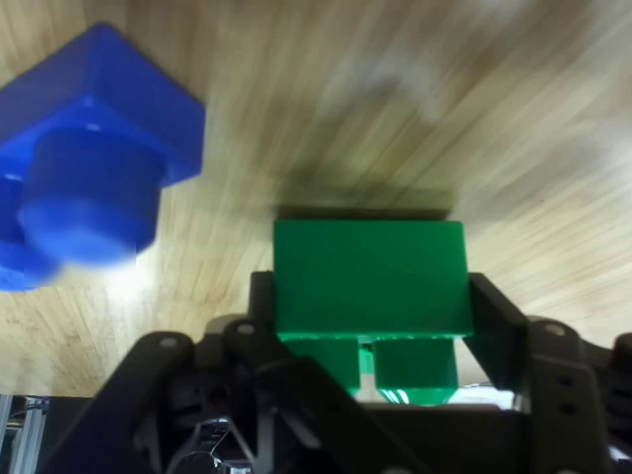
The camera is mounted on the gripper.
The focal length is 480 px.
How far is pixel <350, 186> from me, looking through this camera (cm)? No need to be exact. 15 cm.
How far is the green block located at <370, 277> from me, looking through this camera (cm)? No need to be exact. 15 cm.
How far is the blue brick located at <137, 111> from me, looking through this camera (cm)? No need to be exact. 9 cm.
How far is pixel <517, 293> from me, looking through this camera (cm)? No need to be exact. 25 cm.
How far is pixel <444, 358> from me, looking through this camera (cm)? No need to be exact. 15 cm.
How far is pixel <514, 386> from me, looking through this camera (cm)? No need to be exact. 13 cm.
